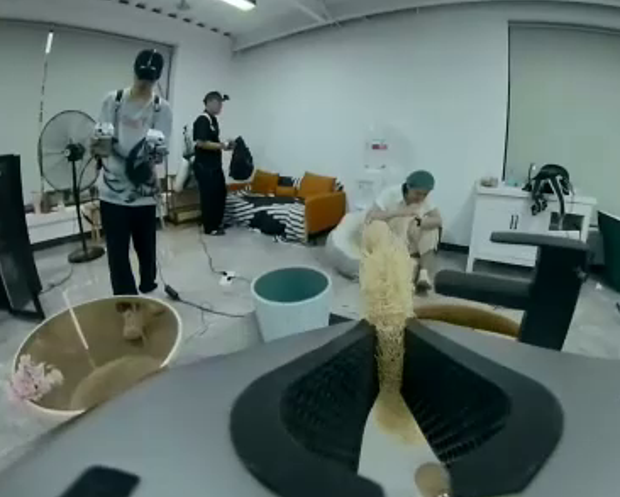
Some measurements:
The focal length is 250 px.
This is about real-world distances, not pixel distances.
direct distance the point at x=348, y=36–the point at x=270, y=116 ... 1.57 m
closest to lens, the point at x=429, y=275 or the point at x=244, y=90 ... the point at x=429, y=275
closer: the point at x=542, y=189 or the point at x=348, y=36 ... the point at x=542, y=189
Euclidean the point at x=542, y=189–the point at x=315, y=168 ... 2.61 m
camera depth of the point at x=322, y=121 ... 2.99 m
